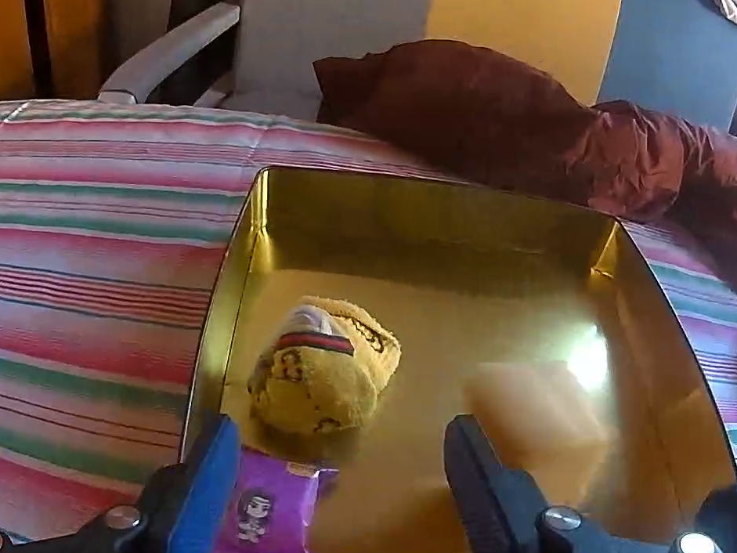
<question>Reading this photo right to left, which comes first, the purple candy packet @ x=270, y=516 or the yellow sponge?</question>
<answer>the yellow sponge</answer>
<question>If a sheet slid horizontally across the camera's lens and covered the yellow sponge before the yellow plush pouch, which side did it come in from, right or left?</question>
<answer>right</answer>
<question>Which side of the photo, top or bottom, should a crop start from so that the yellow plush pouch disappears before the purple candy packet @ x=270, y=516?</question>
<answer>top</answer>
<question>If this photo were flipped upside down, would the yellow sponge appear below the purple candy packet @ x=270, y=516?</question>
<answer>yes</answer>
